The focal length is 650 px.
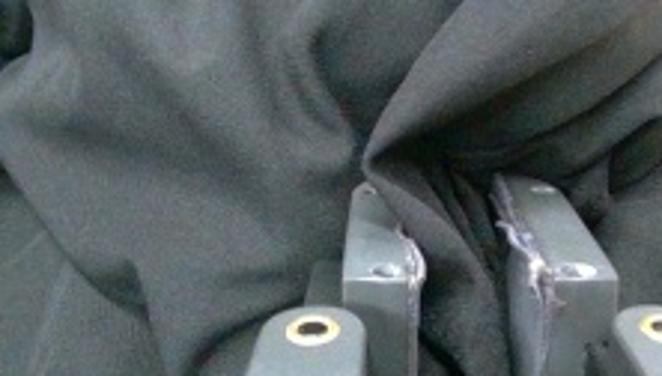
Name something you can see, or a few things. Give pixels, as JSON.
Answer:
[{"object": "garment", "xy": [216, 58]}]

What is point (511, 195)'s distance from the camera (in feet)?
0.298

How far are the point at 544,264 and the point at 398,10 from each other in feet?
0.127

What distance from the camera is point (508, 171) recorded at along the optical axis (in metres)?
0.097

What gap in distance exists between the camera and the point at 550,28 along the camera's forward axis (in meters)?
0.076

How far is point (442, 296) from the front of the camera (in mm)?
84

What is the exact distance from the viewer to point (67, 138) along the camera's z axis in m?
0.125

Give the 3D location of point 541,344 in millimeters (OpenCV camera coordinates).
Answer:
(25, 18, 74)

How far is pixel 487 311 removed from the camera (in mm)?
83

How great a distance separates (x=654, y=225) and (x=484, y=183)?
27 millimetres

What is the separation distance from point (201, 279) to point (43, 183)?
4.2cm

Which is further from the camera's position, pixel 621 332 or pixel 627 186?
pixel 627 186

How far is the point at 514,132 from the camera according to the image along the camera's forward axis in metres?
0.090

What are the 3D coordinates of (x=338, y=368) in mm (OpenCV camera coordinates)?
(1, 17, 62)

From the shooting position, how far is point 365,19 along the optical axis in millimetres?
89

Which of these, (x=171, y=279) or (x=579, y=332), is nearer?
(x=579, y=332)

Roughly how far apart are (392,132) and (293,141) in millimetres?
19
